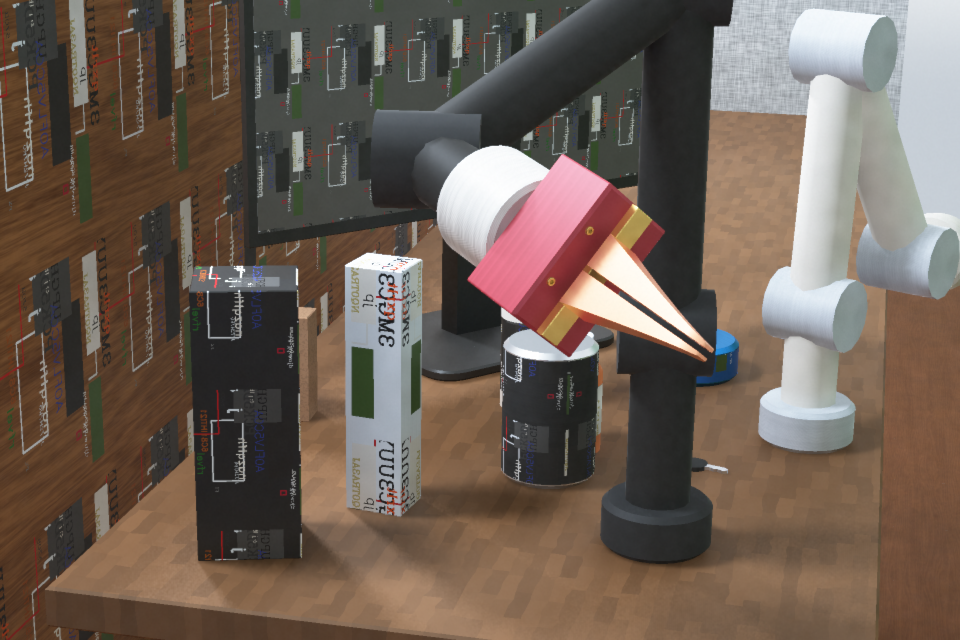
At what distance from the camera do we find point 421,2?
5.143ft

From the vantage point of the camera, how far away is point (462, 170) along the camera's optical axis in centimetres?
100.6

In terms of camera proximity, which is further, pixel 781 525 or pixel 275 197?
pixel 275 197

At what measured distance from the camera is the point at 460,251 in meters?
1.012

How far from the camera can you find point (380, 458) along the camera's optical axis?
1.291 meters

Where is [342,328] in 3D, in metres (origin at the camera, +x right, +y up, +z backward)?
(-0.137, -0.008, -1.748)

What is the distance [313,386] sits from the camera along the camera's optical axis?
149.6cm

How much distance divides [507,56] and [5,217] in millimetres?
494

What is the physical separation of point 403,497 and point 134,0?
1.980 ft

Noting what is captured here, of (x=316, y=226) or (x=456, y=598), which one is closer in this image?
(x=456, y=598)

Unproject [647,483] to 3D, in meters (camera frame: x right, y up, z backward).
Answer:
(0.117, -0.114, -1.226)

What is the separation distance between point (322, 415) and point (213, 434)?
316 millimetres

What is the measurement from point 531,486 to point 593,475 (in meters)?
0.057

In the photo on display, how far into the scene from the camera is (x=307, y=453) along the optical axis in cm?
142.0

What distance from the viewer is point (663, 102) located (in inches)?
45.67

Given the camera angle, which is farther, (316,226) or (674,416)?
(316,226)

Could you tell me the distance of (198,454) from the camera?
119.6cm
